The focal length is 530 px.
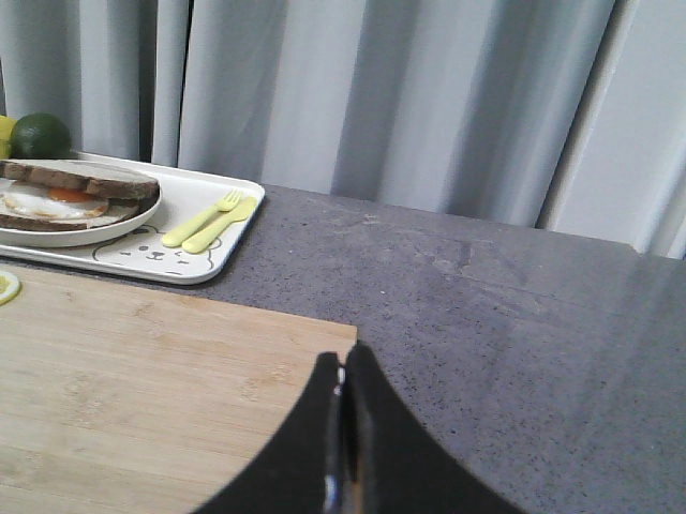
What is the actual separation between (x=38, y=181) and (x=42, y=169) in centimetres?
1.3

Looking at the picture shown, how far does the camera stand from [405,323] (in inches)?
19.38

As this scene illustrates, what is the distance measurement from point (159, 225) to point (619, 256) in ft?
1.915

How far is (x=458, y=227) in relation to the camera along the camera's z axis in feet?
2.362

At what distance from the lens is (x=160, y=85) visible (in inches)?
28.20

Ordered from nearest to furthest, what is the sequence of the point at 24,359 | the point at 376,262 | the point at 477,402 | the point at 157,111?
the point at 24,359 < the point at 477,402 < the point at 376,262 < the point at 157,111

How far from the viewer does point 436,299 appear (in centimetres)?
54.0

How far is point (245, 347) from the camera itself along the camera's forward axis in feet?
1.322

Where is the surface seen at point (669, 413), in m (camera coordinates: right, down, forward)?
(0.265, 0.136, 0.428)

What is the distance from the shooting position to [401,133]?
745 mm

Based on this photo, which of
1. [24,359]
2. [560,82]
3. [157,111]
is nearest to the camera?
[24,359]

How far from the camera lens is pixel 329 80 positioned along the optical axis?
70.9 centimetres

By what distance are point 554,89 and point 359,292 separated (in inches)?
15.56

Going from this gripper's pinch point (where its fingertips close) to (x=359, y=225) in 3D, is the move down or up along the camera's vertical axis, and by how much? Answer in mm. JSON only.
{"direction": "up", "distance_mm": 57}

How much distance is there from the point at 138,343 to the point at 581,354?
38.3 cm

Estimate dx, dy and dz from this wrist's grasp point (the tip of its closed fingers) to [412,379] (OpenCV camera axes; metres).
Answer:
(0.055, 0.076, 0.305)

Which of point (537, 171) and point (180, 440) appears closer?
point (180, 440)

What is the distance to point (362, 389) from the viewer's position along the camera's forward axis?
93mm

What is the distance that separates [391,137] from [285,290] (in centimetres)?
33.4

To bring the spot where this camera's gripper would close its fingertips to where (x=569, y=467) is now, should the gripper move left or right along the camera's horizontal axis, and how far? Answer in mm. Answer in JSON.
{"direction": "right", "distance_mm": 154}

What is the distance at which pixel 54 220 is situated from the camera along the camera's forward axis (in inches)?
20.39

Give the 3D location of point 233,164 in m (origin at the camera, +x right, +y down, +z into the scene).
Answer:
(-0.159, -0.120, 0.790)

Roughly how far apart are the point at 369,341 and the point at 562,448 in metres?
0.167

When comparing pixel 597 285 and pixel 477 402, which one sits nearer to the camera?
pixel 477 402

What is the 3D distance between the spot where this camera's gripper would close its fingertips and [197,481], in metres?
0.221

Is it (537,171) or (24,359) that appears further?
(537,171)

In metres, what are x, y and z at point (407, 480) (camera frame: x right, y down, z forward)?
(0.009, 0.029, 0.066)
